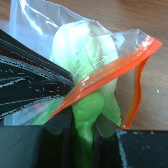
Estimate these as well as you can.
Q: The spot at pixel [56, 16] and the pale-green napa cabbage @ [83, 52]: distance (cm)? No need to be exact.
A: It comes to 26 cm.
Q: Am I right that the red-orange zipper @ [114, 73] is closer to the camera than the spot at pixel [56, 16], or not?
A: yes
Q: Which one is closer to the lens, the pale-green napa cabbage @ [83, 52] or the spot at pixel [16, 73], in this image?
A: It looks like the spot at pixel [16, 73] is nearer.
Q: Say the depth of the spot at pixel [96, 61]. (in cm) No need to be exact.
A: Depth: 11 cm.
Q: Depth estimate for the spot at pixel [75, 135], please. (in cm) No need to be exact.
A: 9 cm from the camera.
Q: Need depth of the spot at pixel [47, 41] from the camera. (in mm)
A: It's roughly 332 mm from the lens.
